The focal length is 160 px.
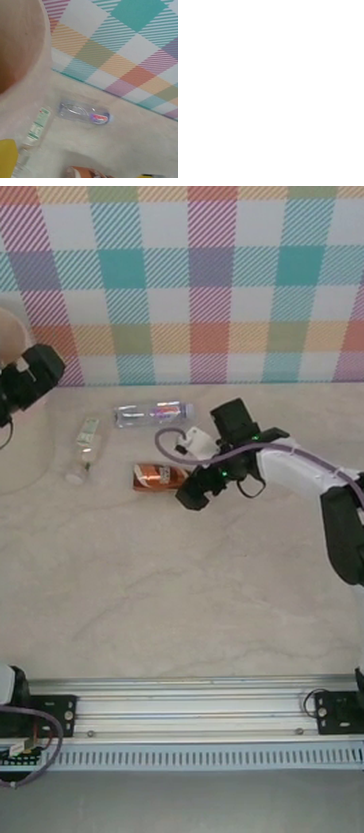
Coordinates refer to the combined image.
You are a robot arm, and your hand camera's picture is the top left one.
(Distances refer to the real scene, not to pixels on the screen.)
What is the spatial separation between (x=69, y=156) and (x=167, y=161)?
1.380ft

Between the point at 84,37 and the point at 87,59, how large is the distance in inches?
3.32

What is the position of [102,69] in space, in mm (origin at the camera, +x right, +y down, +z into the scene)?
(45, -62, 528)

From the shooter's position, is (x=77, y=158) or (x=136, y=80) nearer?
(x=77, y=158)

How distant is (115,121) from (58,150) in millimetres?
229

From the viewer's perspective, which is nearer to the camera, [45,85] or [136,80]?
[45,85]

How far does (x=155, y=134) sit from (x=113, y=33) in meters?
0.466

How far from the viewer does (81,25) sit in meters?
0.395

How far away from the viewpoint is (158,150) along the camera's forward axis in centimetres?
63.0

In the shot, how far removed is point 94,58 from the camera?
1.600 ft

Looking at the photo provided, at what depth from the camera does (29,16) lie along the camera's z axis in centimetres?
20.4

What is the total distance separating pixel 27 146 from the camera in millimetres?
393

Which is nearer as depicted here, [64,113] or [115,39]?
[115,39]

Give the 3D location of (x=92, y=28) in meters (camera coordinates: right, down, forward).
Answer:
(0.010, -0.149, 0.400)

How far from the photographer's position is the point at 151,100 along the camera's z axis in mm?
669

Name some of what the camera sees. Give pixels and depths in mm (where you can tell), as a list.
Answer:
- pale pink-beige bin (21, 68)
- red-and-blue label (100, 118): 482 mm

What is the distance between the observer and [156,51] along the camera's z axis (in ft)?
1.454

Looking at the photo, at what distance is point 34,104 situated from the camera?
17.2cm
